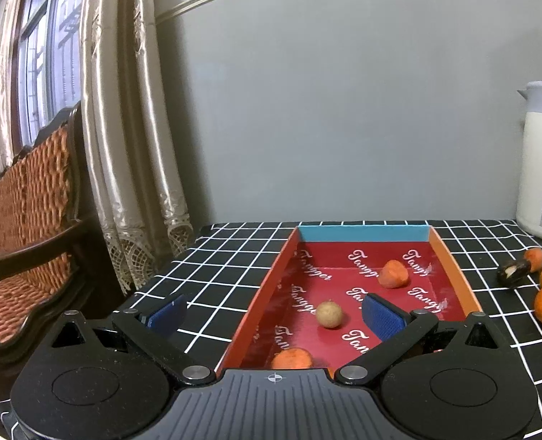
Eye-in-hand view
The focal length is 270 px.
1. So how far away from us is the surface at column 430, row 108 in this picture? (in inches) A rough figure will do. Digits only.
15
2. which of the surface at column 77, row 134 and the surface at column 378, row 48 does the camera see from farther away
surface at column 77, row 134
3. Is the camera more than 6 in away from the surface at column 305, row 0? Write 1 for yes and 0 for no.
1
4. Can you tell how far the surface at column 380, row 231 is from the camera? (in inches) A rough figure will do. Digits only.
12
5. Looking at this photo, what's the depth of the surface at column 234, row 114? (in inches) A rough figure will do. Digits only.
21
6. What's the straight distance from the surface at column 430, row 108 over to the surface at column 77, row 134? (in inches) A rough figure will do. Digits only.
31
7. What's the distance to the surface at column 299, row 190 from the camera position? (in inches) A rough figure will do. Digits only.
21
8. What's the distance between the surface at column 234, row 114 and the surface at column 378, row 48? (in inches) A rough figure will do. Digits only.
12
